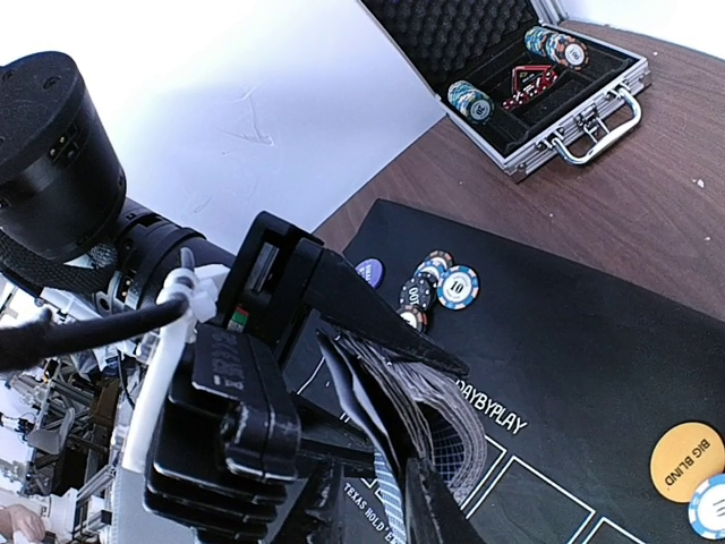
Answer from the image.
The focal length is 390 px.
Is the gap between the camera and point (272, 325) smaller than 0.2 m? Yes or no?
Yes

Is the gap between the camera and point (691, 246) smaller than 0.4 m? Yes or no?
Yes

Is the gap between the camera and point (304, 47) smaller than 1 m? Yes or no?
Yes

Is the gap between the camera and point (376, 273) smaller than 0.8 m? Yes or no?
Yes

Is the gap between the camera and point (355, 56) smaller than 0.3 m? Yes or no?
No

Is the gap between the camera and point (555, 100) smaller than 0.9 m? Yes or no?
Yes

